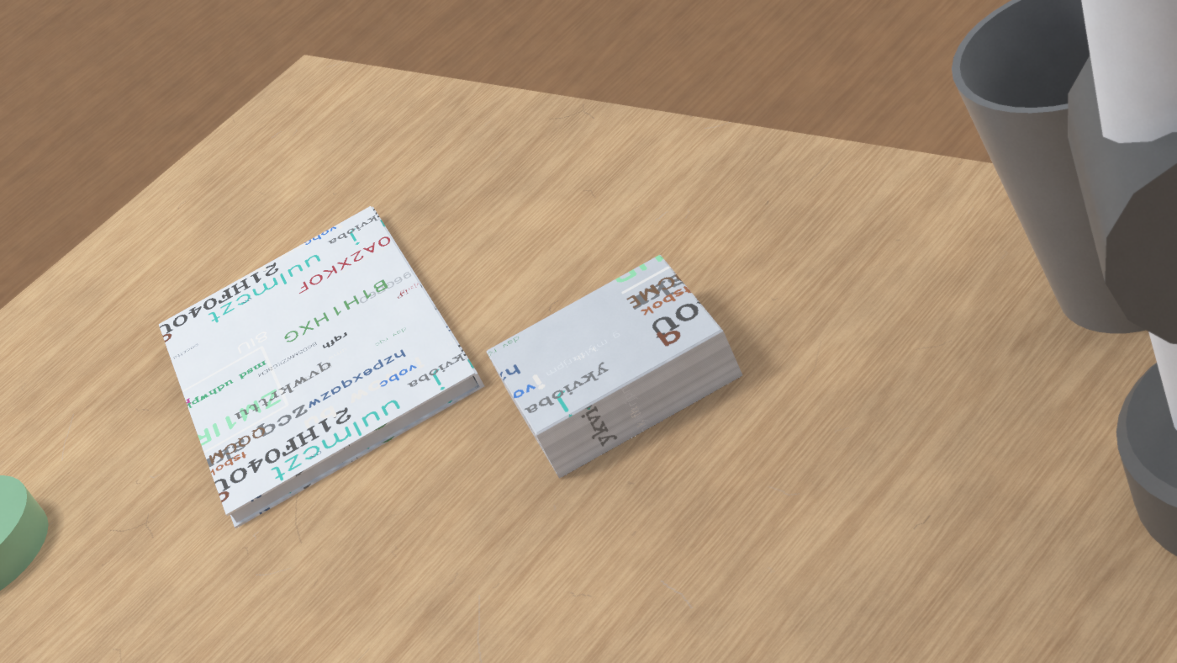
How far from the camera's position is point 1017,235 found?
795 millimetres

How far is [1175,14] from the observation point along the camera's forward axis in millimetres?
507

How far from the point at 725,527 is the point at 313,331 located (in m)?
0.284

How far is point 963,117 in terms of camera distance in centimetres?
240.1

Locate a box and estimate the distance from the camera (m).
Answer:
(614, 364), 0.787 m

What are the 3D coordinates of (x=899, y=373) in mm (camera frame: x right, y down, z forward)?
(123, 16, 757)

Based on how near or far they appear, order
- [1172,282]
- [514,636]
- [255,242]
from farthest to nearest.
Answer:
[255,242] > [514,636] > [1172,282]

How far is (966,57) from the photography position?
70.4 cm

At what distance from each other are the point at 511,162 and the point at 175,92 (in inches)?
98.25

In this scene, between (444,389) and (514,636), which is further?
(444,389)

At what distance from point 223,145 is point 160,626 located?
41.1 centimetres

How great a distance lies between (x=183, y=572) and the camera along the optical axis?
2.737 feet

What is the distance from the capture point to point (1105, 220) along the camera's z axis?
1.782 feet

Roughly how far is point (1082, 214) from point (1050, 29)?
0.080 metres

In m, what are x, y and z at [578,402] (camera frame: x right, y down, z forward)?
(-0.004, 0.029, 0.776)

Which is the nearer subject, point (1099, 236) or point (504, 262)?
point (1099, 236)

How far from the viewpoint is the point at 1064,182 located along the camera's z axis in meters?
0.676

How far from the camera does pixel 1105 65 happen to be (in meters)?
0.534
